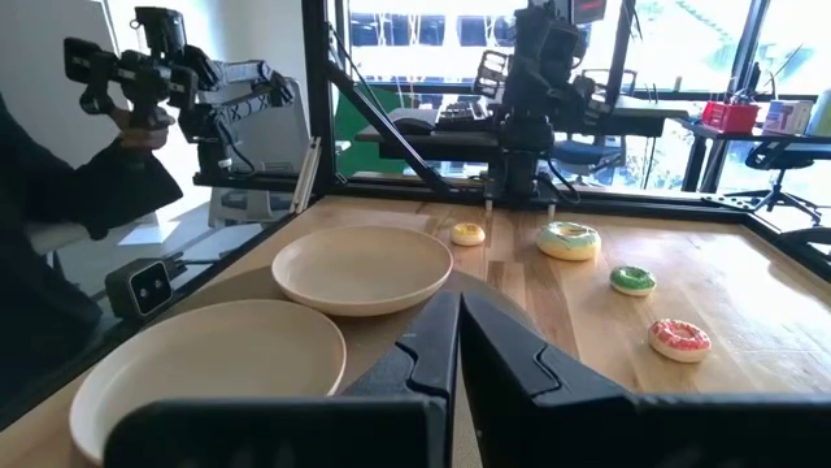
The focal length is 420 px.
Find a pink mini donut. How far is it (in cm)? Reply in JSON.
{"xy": [679, 339], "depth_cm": 37.0}
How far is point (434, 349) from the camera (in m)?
0.07
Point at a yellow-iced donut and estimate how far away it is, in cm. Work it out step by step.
Location: (566, 239)
Edge pixels: (536, 241), (600, 241)
Size in the image = 600 - 536 = 64 px
True size ≈ 8.3 cm
Depth = focal length × true size / size in the image = 420 × 8.3 / 64 = 54.5 cm
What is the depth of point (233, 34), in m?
2.99
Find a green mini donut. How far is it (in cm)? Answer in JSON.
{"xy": [632, 280], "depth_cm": 47.5}
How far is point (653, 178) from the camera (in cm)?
314.6
